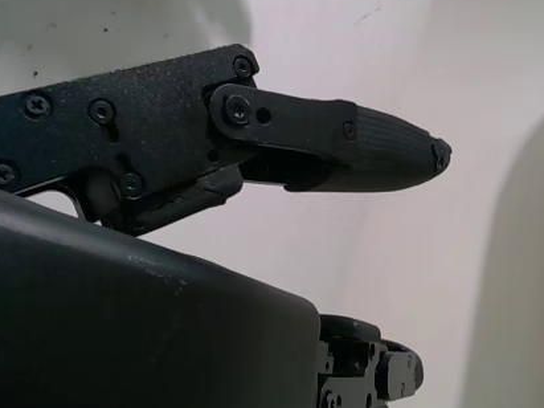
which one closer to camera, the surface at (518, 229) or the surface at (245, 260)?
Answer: surface at (245, 260)
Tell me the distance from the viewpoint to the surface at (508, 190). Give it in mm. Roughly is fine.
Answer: 1048
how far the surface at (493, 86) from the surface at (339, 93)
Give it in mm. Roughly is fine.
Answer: 731
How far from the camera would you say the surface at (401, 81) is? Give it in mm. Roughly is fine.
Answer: 753
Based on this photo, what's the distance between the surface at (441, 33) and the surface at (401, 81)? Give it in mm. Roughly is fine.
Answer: 600
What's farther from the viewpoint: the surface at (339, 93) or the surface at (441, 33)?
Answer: surface at (441, 33)
